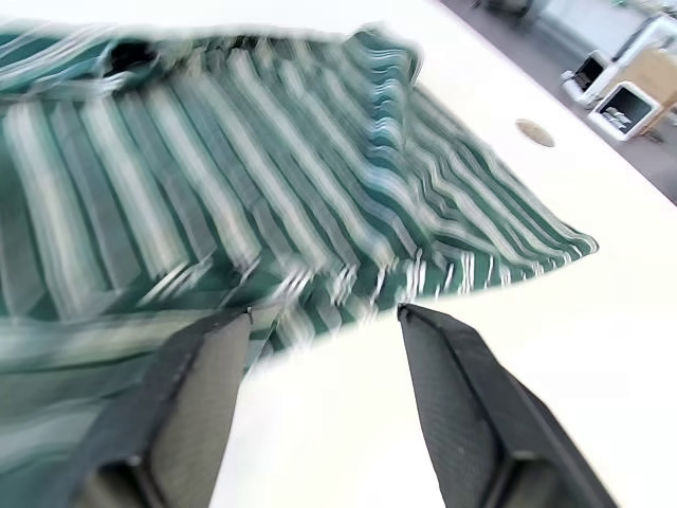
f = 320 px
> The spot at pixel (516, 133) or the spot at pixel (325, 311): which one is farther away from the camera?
The spot at pixel (516, 133) is further.
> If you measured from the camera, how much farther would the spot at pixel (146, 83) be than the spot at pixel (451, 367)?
by 5.6 inches
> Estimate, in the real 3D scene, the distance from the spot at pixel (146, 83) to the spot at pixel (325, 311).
About 7.6 inches.
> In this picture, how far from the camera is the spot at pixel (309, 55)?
Depth: 11.5 inches.
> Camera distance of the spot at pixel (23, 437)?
It's 4.3 inches away.
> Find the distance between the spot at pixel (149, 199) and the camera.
Somewhere near 6.5 inches.
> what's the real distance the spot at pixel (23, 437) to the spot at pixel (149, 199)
4.4 inches
